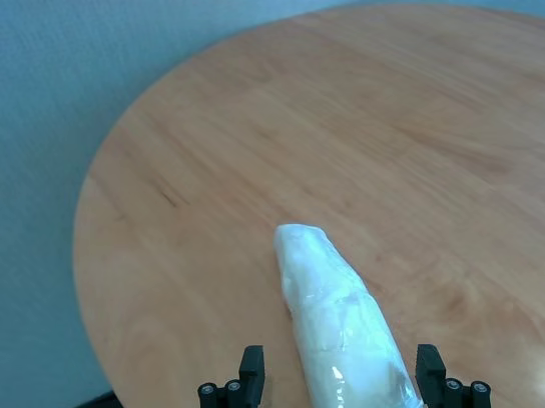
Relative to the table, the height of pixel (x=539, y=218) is 0 centimeters.
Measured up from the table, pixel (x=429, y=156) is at 0 centimeters.
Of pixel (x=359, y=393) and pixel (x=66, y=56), pixel (x=359, y=393) is higher.
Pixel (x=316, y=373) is 3 centimeters above the table.
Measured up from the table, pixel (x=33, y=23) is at 5 centimeters.
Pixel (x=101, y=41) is 2 centimeters above the table.
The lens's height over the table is 21 centimeters.
